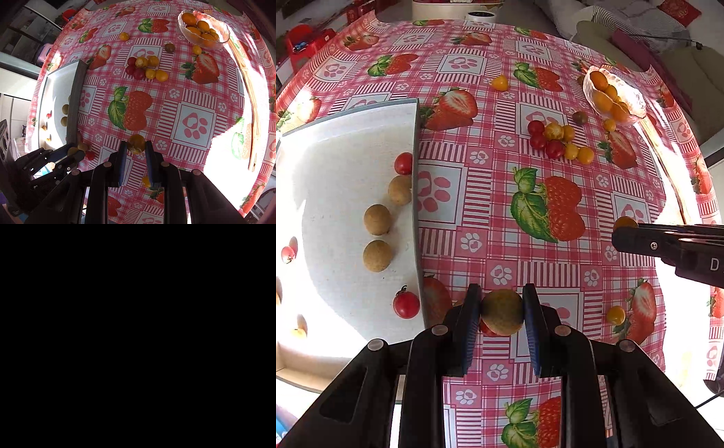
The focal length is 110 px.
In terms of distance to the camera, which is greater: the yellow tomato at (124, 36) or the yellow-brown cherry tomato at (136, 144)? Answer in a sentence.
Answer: That would be the yellow tomato.
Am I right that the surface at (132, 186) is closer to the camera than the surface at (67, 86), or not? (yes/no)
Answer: yes
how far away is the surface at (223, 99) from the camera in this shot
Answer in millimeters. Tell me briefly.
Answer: Roughly 147 mm from the viewpoint.
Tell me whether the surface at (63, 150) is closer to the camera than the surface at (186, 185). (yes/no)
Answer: no
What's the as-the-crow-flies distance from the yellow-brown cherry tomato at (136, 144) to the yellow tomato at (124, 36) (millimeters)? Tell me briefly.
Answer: Estimated: 254 mm.
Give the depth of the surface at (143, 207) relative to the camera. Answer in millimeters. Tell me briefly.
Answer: About 171 mm from the camera.
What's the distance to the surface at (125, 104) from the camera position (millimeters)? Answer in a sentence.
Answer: That's 205 mm.
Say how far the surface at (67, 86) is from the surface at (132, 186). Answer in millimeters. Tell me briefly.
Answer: Close to 320 mm.
